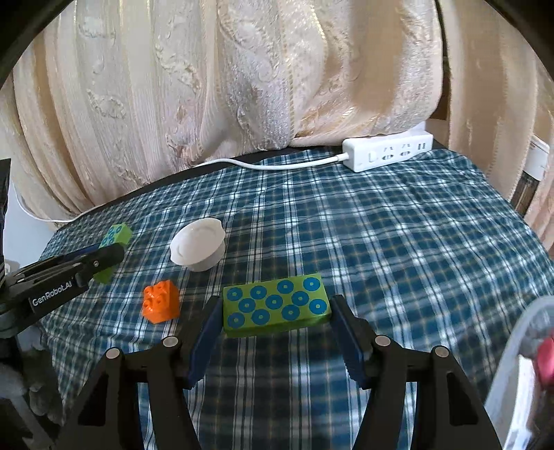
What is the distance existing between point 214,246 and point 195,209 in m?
0.12

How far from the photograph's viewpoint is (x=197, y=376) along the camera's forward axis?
63 mm

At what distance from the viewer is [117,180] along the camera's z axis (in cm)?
38.6

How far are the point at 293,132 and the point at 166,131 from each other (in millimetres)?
238

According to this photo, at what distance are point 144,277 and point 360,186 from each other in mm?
291

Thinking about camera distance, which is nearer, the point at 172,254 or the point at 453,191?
the point at 172,254

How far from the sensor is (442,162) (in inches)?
10.46

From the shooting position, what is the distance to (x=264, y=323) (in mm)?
105

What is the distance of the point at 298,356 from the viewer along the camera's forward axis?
13.4 centimetres

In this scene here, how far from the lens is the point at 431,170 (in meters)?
0.26

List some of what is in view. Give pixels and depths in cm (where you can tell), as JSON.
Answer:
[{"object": "power strip", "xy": [388, 152], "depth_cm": 27.2}, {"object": "blurred white container", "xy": [516, 350]}]

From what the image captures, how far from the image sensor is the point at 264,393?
0.12m

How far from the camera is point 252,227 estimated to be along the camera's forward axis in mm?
237

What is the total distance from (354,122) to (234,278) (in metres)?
0.28

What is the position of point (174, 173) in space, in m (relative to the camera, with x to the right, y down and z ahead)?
(-0.223, -0.151, 0.402)

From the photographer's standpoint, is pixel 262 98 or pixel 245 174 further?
pixel 245 174

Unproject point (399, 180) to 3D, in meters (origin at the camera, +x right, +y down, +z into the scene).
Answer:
(0.167, -0.088, 0.253)

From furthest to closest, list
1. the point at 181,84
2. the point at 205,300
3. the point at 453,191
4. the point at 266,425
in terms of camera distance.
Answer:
1. the point at 181,84
2. the point at 453,191
3. the point at 205,300
4. the point at 266,425
